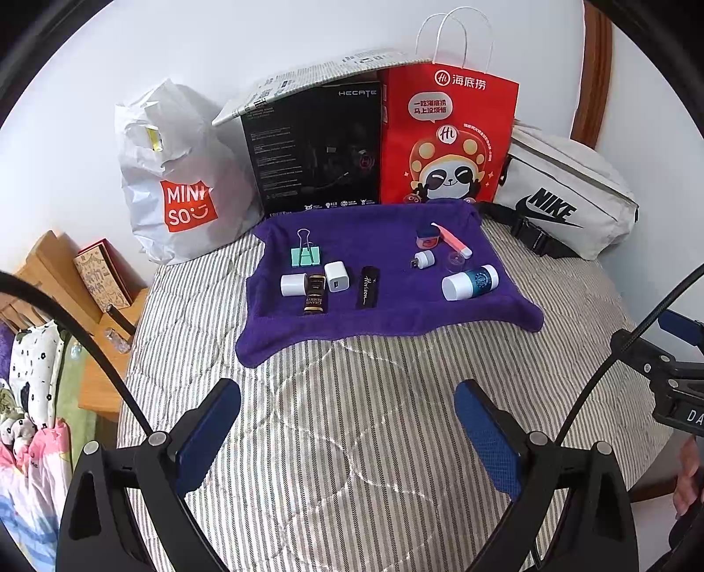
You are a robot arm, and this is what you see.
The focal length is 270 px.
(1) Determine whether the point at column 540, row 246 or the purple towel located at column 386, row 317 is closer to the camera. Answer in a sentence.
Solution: Of the two, the point at column 540, row 246 and the purple towel located at column 386, row 317, the one nearest the camera is the purple towel located at column 386, row 317.
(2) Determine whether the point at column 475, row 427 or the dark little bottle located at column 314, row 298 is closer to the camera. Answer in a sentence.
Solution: Of the two, the point at column 475, row 427 and the dark little bottle located at column 314, row 298, the one nearest the camera is the point at column 475, row 427.
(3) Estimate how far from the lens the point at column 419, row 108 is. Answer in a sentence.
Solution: In camera coordinates, the point at column 419, row 108 has a depth of 31.3 cm.
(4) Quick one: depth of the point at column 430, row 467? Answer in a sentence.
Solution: From where the picture was taken, the point at column 430, row 467 is about 22.6 cm away.
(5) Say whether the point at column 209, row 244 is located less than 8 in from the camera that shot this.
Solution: No.
